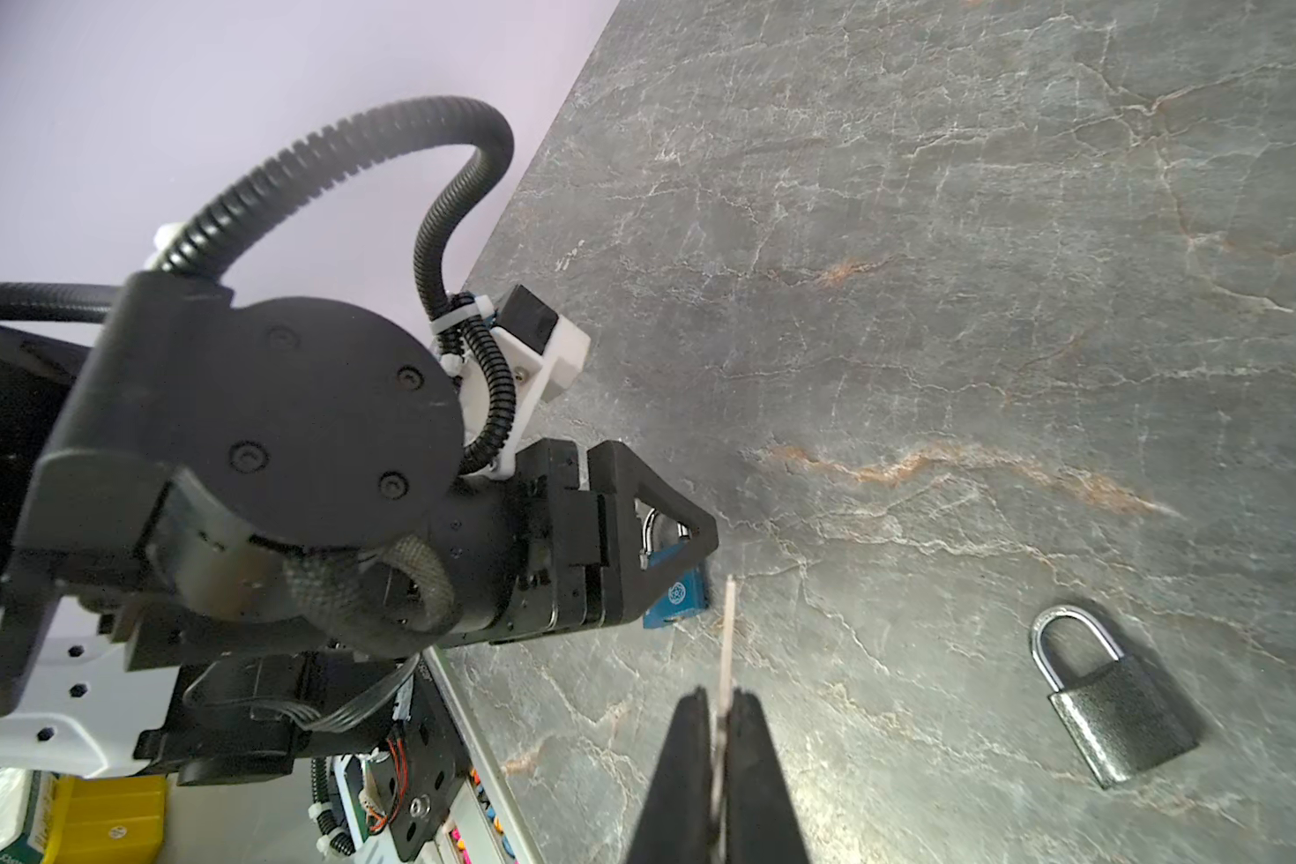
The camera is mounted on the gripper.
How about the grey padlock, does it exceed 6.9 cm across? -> nope
